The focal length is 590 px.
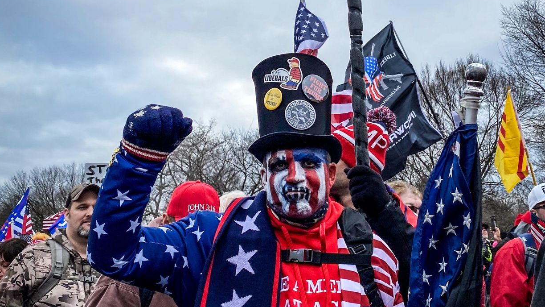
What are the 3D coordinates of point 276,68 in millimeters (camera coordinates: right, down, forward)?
(17, -404, 2844)

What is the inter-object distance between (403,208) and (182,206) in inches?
62.8

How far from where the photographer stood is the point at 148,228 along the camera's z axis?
2.62 m

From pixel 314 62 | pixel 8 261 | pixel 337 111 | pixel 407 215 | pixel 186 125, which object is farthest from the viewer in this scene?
pixel 8 261

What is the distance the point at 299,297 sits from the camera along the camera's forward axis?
100 inches

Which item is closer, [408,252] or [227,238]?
[227,238]

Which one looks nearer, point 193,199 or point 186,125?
point 186,125

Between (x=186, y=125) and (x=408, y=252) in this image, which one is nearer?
(x=186, y=125)

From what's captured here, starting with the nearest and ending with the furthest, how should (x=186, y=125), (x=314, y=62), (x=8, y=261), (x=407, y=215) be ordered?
(x=186, y=125)
(x=314, y=62)
(x=407, y=215)
(x=8, y=261)

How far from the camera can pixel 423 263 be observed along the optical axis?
2758 millimetres

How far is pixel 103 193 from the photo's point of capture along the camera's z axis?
234 cm

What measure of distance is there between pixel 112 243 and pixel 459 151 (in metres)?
1.60

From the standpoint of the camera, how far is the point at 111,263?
235cm

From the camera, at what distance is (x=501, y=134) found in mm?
8414

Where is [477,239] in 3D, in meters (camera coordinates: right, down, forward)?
(0.91, 0.38, 2.63)

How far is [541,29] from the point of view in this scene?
1998 centimetres

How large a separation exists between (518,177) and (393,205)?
18.6 feet

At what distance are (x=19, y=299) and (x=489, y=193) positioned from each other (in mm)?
23759

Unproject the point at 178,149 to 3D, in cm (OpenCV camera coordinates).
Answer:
(-582, -23, 3664)

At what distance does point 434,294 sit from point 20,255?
11.0 ft

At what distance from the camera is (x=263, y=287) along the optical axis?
2.49 m

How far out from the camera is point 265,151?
285 centimetres

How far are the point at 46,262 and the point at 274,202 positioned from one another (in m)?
2.60
